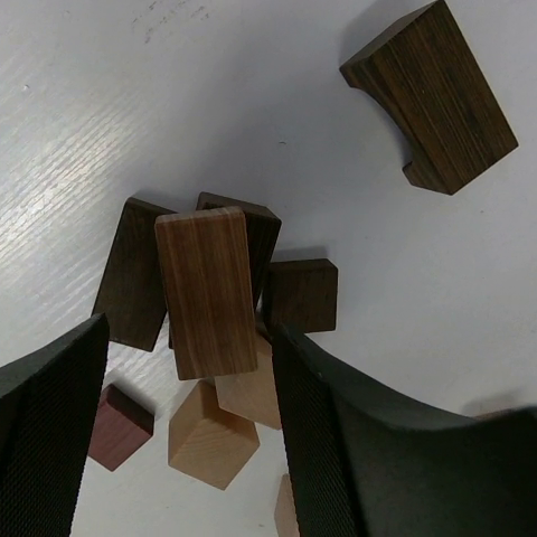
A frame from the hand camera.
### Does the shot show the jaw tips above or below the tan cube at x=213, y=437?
Above

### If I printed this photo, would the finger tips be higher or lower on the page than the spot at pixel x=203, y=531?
Higher

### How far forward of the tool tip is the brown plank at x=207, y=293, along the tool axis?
Approximately 9 millimetres

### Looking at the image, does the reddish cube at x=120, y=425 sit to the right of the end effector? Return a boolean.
False

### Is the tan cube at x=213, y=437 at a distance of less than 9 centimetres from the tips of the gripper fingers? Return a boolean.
True

